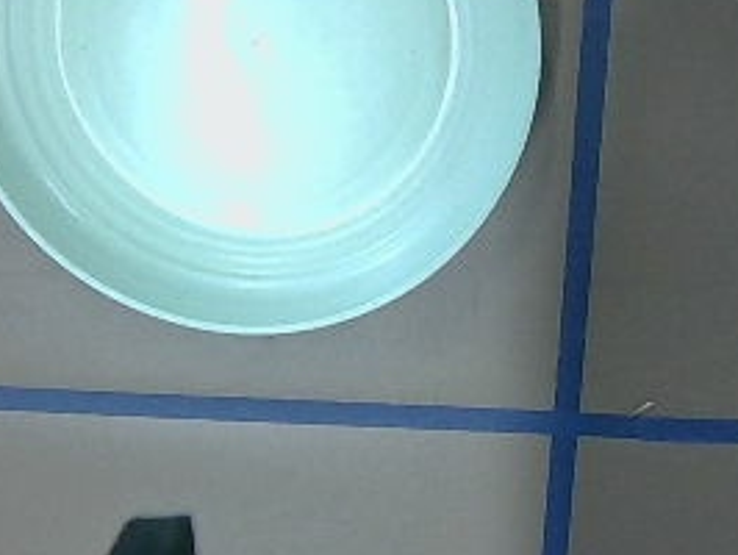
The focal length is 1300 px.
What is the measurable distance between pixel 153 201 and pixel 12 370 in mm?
92

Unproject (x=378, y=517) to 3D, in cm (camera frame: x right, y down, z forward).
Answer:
(0.4, 9.3, 51.0)

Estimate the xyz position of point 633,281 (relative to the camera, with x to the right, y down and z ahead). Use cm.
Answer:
(9.7, 0.2, 47.0)

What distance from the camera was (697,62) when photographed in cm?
44.3

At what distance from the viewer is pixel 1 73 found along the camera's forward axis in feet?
1.48

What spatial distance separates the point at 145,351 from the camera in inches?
19.52

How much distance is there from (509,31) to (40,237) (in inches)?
6.84

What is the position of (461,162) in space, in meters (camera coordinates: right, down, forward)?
(0.032, -0.040, 0.447)

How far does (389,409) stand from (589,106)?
0.14 m

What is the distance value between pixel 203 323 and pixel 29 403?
8.9 centimetres

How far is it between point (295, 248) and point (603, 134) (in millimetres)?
117

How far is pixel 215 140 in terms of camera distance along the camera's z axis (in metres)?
0.46

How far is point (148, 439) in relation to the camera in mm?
507

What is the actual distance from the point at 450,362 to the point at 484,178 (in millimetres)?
79

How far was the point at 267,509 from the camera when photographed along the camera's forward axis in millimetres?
512

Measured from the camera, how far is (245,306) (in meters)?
0.47

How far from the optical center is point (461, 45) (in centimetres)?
43.9

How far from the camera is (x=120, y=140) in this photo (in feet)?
1.52
